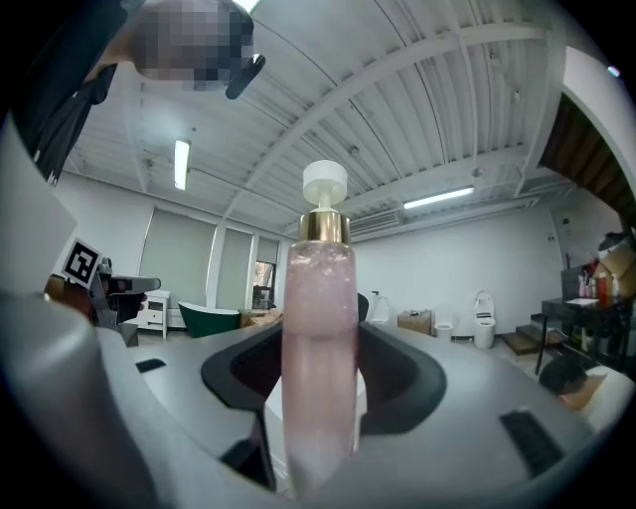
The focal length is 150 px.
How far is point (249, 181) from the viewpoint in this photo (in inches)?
80.60

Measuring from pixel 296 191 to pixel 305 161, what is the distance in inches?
30.01

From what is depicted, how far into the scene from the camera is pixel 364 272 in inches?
159.42

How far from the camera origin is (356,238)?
3.902 metres

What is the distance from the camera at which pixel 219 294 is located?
3.057 meters

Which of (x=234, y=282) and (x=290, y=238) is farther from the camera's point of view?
(x=290, y=238)

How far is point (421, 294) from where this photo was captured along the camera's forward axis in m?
2.937

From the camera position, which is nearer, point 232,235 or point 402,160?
point 402,160

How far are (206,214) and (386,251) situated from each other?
180.41 inches

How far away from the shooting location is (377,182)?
7.544 ft

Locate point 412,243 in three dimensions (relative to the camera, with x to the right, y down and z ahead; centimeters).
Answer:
(220.0, -22.8, 329.3)

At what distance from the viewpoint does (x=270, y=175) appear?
7.239 feet

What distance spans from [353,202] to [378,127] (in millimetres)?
1452

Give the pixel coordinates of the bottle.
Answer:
[320, 337]

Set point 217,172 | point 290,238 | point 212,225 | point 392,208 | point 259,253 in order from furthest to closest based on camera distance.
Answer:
point 290,238 → point 259,253 → point 212,225 → point 392,208 → point 217,172

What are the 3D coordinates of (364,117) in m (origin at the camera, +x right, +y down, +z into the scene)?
(0.457, -1.443, 1.257)

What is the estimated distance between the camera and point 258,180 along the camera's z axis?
7.549 feet

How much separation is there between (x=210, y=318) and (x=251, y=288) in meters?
1.388
